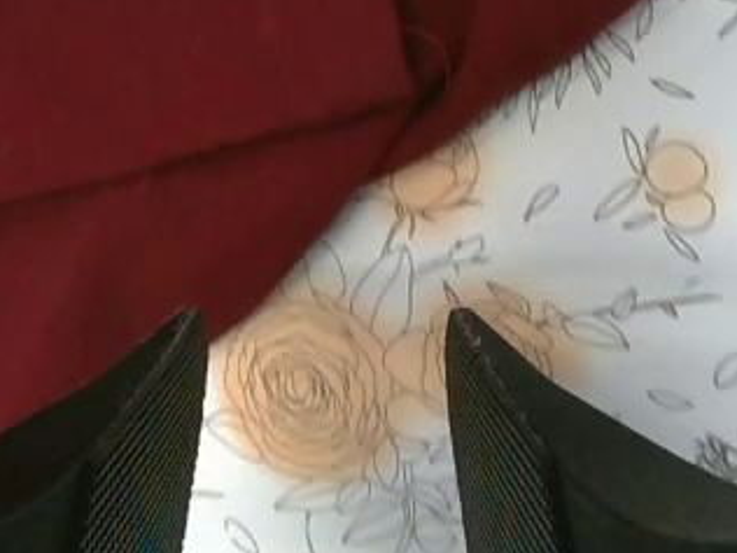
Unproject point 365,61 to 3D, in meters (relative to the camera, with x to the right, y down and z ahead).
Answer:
(-0.001, -0.040, 0.168)

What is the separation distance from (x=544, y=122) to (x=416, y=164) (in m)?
0.026

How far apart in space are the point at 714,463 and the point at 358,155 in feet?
0.286

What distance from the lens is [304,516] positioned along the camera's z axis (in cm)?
20.9

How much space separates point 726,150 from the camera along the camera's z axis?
15.8cm

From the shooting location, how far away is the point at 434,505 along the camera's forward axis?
0.196m

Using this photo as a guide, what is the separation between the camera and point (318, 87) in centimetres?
17.1

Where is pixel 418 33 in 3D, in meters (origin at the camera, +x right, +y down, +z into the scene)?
(0.009, -0.045, 0.167)

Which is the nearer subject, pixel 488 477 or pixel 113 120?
pixel 488 477

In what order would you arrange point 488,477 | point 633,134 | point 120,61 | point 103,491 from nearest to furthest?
point 103,491
point 488,477
point 633,134
point 120,61

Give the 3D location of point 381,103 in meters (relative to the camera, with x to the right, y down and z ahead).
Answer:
(0.002, -0.032, 0.169)

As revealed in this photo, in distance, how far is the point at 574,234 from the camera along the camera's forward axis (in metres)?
0.171

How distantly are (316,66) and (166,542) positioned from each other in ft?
0.304

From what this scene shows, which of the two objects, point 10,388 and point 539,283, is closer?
point 539,283

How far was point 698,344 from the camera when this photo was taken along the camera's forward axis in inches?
6.61

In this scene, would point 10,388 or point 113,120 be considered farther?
point 10,388

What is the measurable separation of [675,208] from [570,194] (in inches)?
0.72

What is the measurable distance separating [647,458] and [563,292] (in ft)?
0.285

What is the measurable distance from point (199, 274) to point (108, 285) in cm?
1.9

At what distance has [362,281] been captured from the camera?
189 millimetres

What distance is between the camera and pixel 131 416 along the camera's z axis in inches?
3.87

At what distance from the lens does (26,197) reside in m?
0.180

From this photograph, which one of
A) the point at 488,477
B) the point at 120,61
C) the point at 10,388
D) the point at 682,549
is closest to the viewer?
the point at 682,549
